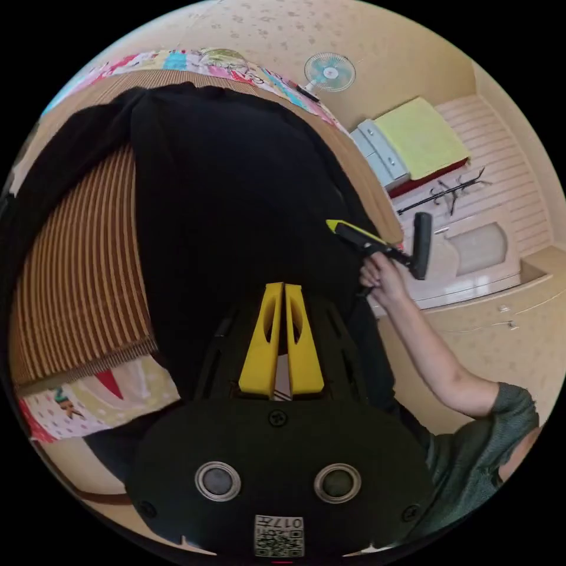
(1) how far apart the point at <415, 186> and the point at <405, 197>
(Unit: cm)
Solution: 23.2 cm
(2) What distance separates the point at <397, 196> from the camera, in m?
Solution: 1.855 m
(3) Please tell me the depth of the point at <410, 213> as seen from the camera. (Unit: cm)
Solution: 181.4 cm
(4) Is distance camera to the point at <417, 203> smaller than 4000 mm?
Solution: yes
